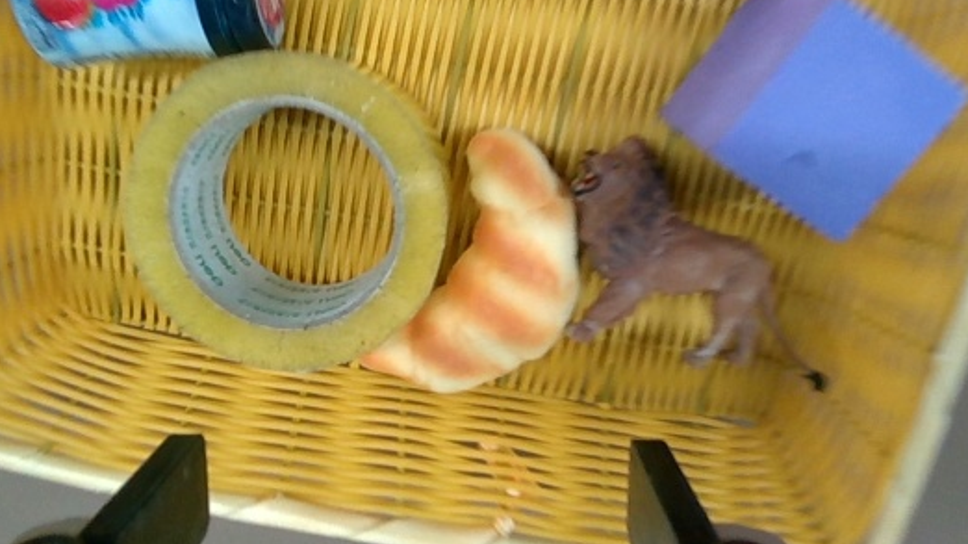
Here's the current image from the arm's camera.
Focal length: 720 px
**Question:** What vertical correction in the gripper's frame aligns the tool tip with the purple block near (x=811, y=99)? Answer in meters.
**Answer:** 0.082 m up

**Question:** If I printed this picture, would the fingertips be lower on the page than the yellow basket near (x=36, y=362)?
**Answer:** yes

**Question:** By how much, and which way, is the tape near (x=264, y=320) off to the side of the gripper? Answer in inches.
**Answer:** 2.5 in left

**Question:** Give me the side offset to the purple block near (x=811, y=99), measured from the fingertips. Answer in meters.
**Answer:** 0.119 m right

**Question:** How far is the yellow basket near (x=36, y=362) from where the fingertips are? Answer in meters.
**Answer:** 0.222 m

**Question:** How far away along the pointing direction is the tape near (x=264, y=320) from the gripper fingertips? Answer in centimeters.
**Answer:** 9.5 cm

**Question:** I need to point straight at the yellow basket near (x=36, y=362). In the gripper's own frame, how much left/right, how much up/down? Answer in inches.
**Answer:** 6.8 in left / 1.1 in down

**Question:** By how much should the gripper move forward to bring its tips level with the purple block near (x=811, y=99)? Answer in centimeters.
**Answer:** 7.1 cm

